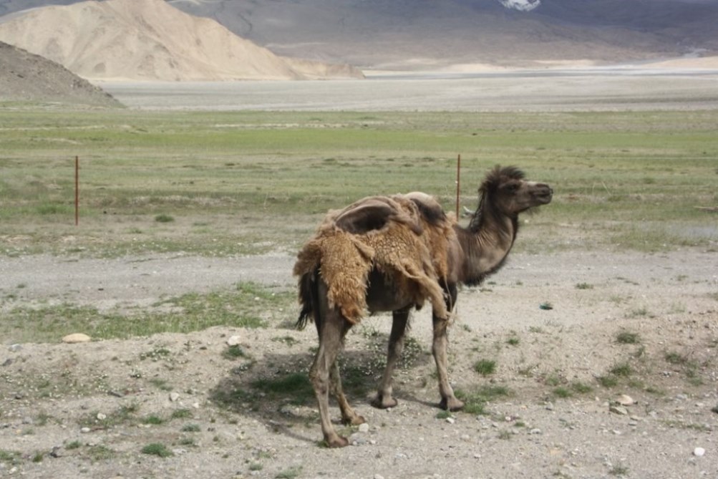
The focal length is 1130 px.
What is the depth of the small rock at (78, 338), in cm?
1157.0
